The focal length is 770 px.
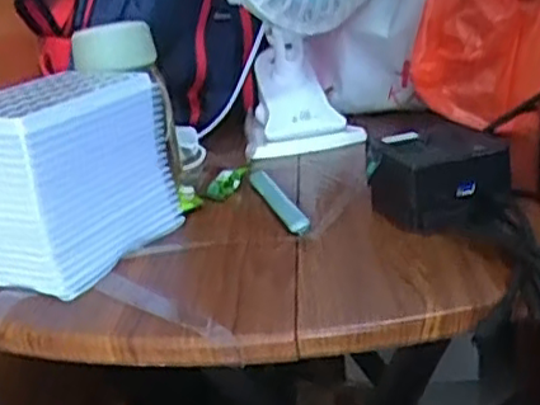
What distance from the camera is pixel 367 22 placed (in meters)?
0.695

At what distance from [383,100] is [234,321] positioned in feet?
1.325

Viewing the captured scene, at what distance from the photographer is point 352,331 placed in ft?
1.327

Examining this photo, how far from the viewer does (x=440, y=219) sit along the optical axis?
1.604ft

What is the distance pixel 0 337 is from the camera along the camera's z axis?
451 millimetres

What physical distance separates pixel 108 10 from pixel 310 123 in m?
0.228

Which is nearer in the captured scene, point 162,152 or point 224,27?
point 162,152

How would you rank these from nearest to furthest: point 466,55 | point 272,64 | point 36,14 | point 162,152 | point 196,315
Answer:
point 196,315 < point 162,152 < point 466,55 < point 272,64 < point 36,14

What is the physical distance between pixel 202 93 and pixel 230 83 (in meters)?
0.043

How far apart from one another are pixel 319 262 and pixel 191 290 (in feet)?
0.268

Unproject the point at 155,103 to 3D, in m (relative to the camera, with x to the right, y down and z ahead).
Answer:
(-0.081, -0.070, 0.546)

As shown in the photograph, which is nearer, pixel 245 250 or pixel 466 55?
pixel 245 250

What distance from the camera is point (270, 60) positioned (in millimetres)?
711

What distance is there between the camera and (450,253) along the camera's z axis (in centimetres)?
46.6

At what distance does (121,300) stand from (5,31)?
678mm

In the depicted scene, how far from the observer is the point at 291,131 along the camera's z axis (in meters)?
0.695

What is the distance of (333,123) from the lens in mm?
698

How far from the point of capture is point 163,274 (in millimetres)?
484

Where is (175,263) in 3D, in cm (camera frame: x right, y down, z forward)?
(-6.1, 3.9, 49.7)

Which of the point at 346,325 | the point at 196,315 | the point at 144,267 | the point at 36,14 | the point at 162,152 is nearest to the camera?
the point at 346,325

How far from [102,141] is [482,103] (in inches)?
12.48

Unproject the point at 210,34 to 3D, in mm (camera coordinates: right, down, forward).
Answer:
(-59, -166, 764)
